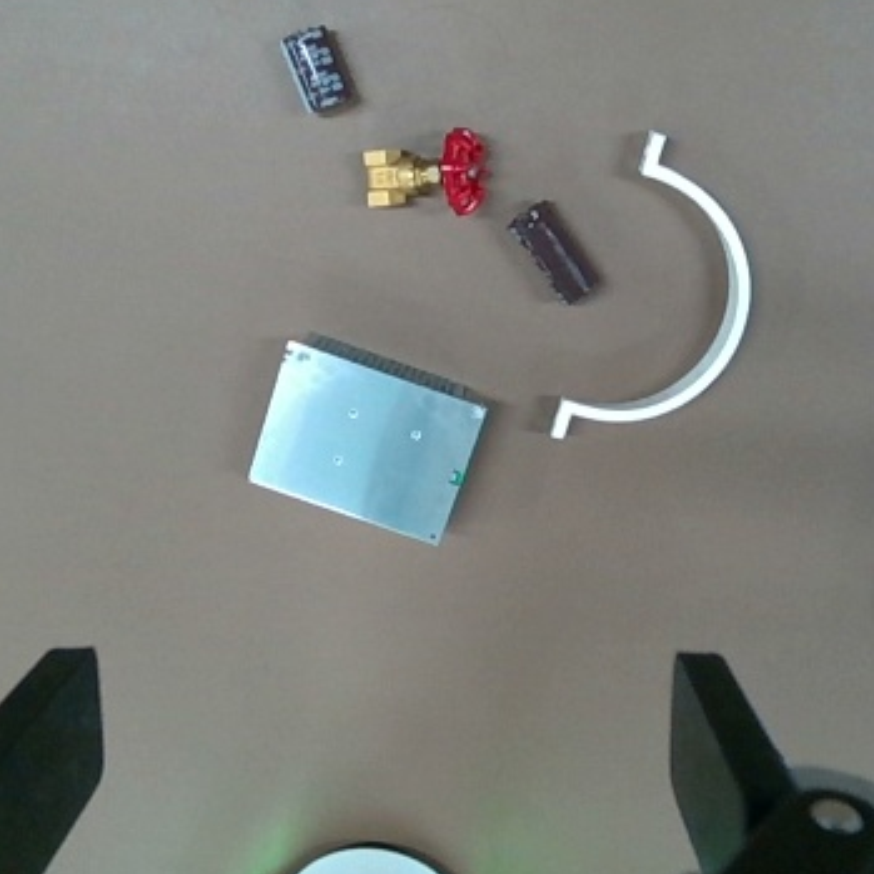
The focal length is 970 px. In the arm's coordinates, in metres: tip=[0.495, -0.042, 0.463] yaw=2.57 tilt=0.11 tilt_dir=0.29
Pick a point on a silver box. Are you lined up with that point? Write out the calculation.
Silver box: pixel (369, 439)
Where the gripper would land: (483, 308)
Offset right in the image: about -0.071 m
Offset up in the image: about -0.078 m
Image right, in the arm's axes = (cos(yaw), sin(yaw)) = (cos(2.57), sin(2.57)) = (-0.841, 0.541)
Image up, in the arm's axes = (-sin(yaw), cos(yaw)) = (-0.541, -0.841)
Move = offset right * image right + offset up * image up = -0.071 * (-0.841, 0.541) + (-0.078) * (-0.541, -0.841) = (0.102, 0.027) m
New position = tip + move = (0.495, -0.042) + (0.102, 0.027) = (0.597, -0.015) m
Distance to move = sqrt(0.102^2 + 0.027^2) = 0.106 m
Lined up (within 0.02 m)? 0.106 >= 0.02, so no
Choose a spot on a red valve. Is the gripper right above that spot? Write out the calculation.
Red valve: pixel (464, 164)
Where the gripper would land: (483, 308)
Offset right in the image: about -0.008 m
Offset up in the image: about 0.091 m
Image right, in the arm's axes = (cos(yaw), sin(yaw)) = (cos(2.57), sin(2.57)) = (-0.841, 0.541)
Image up, in the arm's axes = (-sin(yaw), cos(yaw)) = (-0.541, -0.841)
Move = offset right * image right + offset up * image up = -0.008 * (-0.841, 0.541) + 0.091 * (-0.541, -0.841) = (-0.043, -0.081) m
New position = tip + move = (0.495, -0.042) + (-0.043, -0.081) = (0.452, -0.123) m
Distance to move = sqrt((-0.043)^2 + (-0.081)^2) = 0.092 m
Lined up (within 0.02 m)? 0.092 >= 0.02, so no
